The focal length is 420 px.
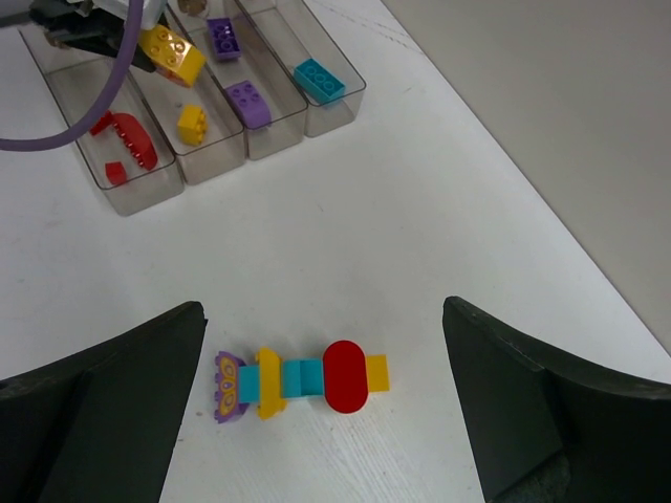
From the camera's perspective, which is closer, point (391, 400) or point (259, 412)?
point (259, 412)

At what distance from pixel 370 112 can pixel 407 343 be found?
1.005 feet

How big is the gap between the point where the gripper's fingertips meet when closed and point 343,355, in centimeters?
23.5

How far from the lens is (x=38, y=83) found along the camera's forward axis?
19.25 inches

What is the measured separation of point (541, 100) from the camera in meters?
0.486

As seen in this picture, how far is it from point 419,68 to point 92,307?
1.708 feet

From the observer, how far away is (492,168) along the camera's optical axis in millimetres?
552

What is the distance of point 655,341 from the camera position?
1.621 ft

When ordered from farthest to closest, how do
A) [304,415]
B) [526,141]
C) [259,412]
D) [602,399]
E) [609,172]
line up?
[526,141]
[609,172]
[304,415]
[259,412]
[602,399]

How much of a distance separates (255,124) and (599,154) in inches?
15.36

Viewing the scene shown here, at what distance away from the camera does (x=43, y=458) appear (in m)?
0.069

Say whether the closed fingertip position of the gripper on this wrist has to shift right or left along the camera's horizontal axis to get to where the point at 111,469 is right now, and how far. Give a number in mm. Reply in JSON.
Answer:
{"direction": "left", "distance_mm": 44}

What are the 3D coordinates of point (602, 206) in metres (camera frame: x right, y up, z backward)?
(0.311, 0.056, -0.481)

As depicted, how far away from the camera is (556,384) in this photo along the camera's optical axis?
0.075m

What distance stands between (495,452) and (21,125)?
57.4 centimetres

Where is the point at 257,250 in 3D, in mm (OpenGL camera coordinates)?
(-88, 4, -455)

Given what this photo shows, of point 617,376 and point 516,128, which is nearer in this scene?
point 617,376

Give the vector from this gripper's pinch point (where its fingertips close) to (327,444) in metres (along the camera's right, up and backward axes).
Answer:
(-0.004, -0.163, -0.245)

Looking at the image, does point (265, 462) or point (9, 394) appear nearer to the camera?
point (9, 394)

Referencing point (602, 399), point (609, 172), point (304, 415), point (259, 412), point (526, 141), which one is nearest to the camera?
point (602, 399)

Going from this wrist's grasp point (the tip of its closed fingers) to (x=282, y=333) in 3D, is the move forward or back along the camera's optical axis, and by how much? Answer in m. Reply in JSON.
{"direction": "forward", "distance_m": 0.277}

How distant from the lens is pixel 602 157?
0.455 m

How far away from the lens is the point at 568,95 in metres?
0.457

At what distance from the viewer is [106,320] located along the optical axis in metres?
0.403

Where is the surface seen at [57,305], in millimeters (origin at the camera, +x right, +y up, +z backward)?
(-275, -50, -401)

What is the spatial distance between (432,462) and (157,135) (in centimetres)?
46.9

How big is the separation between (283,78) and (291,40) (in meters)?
0.120
